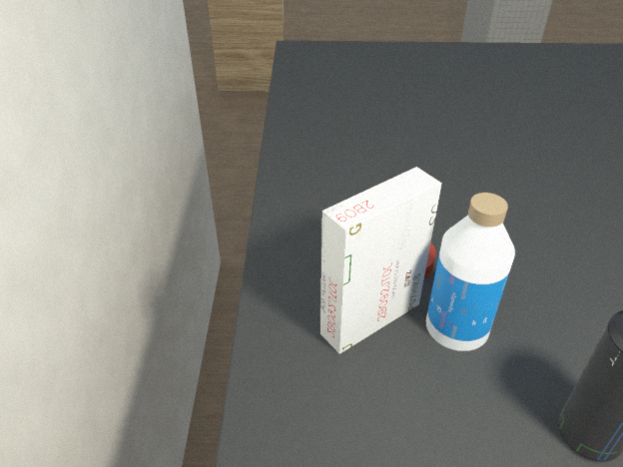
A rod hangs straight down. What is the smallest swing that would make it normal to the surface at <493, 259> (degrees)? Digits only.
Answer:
59
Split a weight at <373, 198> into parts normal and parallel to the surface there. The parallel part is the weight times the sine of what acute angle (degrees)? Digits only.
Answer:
0
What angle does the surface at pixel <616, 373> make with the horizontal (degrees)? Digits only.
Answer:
90
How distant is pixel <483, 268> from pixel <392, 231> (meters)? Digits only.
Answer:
0.08
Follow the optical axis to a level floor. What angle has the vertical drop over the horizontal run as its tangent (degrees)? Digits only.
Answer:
41
